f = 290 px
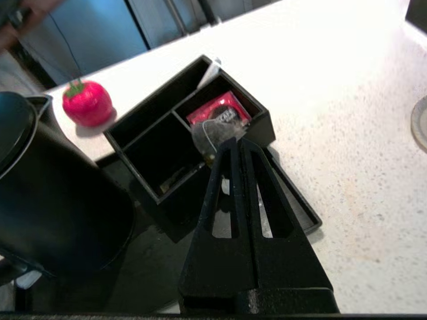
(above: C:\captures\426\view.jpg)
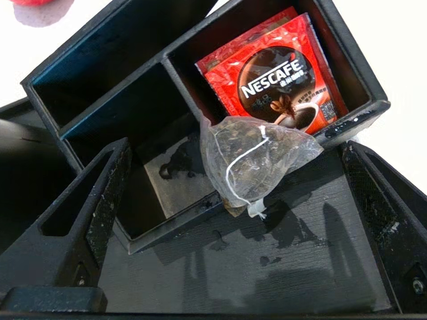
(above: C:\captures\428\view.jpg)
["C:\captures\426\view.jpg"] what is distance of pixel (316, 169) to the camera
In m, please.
0.368 m.
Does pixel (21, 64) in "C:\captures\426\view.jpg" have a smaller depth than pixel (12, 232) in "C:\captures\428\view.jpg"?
No.
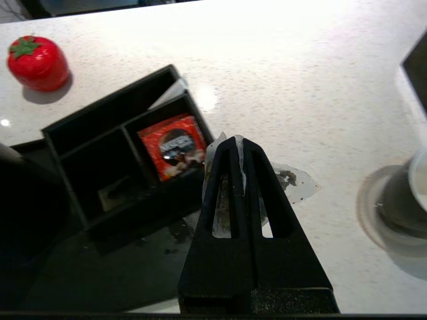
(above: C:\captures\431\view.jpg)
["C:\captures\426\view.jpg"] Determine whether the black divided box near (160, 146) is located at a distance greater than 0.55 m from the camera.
No.
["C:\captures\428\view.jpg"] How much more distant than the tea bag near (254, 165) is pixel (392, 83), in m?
0.087 m.
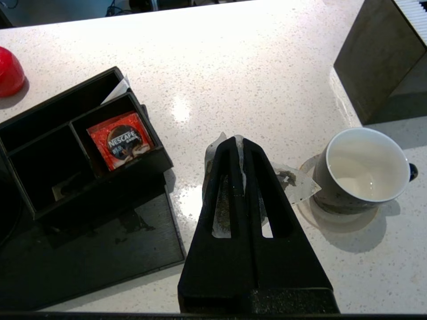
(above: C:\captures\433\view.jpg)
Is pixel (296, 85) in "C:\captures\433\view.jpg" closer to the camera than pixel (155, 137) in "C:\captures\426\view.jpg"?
No.
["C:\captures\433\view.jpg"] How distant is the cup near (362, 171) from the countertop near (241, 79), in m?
0.245 m.
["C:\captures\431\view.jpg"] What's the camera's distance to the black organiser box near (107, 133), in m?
0.319 m.
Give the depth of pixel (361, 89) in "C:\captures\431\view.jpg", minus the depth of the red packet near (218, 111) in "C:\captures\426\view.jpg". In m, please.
0.063 m.
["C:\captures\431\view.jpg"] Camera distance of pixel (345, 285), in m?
0.330 m.
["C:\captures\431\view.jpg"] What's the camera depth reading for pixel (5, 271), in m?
0.346 m.
